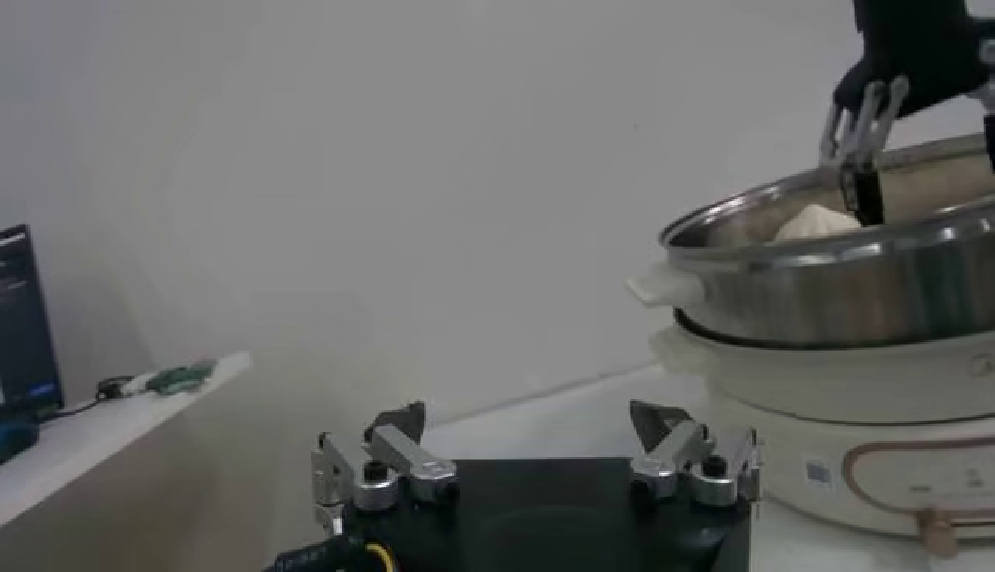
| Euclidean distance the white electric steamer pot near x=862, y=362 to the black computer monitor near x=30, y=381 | 92 cm |
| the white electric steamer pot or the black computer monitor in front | The white electric steamer pot |
